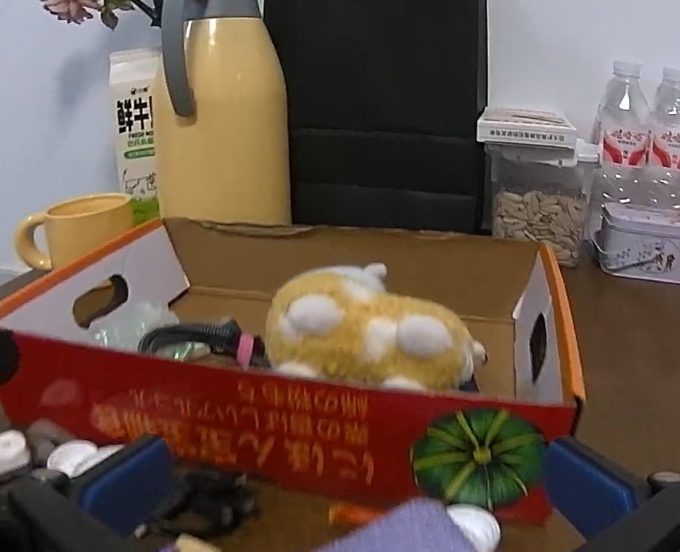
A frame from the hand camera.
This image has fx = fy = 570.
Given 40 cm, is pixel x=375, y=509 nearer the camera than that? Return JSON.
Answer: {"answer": true}
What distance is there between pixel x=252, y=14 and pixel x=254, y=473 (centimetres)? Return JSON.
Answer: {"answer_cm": 43.6}
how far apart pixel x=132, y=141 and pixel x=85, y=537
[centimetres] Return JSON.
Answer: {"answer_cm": 64.4}
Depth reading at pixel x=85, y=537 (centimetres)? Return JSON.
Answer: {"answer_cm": 6.7}
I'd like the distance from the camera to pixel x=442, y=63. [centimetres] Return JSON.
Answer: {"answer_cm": 55.6}
